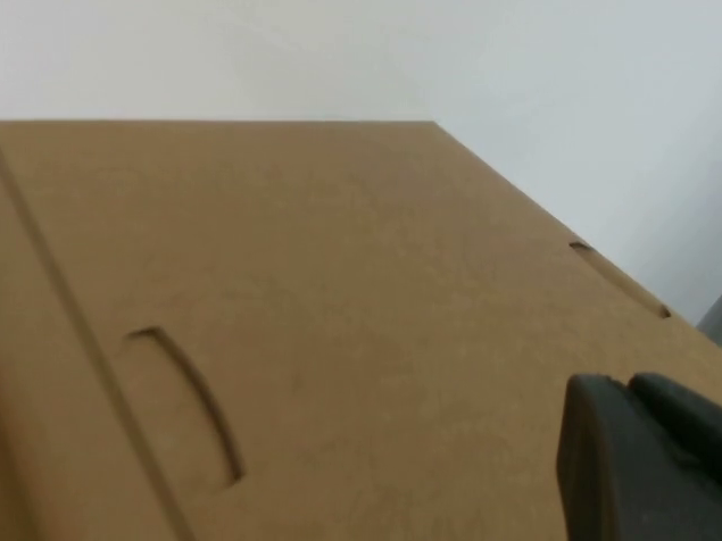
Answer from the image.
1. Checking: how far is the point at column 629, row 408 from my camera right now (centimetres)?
10 centimetres.
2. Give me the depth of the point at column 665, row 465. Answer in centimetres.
9 centimetres.
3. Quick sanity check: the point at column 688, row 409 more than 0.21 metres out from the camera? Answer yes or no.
No.
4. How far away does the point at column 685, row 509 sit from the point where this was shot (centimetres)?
8 centimetres.
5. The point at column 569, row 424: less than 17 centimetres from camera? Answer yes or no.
Yes.
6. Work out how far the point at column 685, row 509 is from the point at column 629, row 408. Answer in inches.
1 inch.
